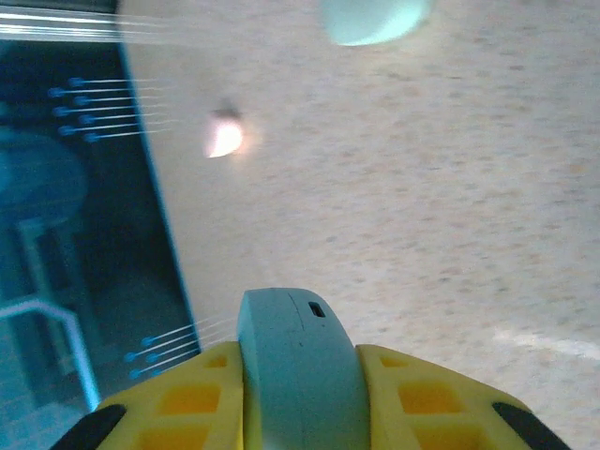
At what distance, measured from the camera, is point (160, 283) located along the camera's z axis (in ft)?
2.566

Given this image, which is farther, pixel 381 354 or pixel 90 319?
pixel 90 319

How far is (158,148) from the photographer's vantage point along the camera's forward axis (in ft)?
2.134

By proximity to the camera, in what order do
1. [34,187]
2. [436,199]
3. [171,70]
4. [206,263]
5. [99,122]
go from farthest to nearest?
[99,122] → [34,187] → [206,263] → [171,70] → [436,199]

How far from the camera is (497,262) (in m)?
0.170

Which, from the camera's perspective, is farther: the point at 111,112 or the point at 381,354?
the point at 111,112

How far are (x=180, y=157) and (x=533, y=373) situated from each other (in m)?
0.513

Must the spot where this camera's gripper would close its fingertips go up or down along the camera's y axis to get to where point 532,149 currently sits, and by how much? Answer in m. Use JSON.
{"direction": "up", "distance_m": 0.066}

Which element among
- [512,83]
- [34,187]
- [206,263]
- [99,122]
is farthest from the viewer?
[99,122]

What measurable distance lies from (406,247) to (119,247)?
2.244 feet

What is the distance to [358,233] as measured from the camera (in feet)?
0.815

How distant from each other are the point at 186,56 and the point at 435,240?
1.258 feet

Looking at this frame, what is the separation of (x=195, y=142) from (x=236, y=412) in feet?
1.512

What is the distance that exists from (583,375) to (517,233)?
0.063 meters

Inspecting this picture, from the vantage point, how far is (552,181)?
0.142 m

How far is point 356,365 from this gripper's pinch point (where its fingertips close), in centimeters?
1.9

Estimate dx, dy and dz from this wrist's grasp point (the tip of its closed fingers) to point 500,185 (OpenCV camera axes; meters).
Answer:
(0.086, -0.054, 0.067)

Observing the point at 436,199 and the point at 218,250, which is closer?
the point at 436,199

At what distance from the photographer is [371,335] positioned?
26.2 cm

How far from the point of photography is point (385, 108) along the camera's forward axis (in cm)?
20.4

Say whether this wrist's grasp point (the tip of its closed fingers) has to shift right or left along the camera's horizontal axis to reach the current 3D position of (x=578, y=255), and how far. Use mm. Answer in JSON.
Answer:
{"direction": "right", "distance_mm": 106}

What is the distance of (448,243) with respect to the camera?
0.190 metres

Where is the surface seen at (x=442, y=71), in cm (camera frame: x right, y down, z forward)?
(6.6, -7.3, 17.0)

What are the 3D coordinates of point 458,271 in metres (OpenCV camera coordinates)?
(0.081, 0.022, 0.188)

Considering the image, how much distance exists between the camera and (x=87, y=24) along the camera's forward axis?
2.334 feet

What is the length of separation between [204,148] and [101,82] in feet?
1.699

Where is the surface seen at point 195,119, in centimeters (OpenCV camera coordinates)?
(-13.3, -13.7, 46.0)
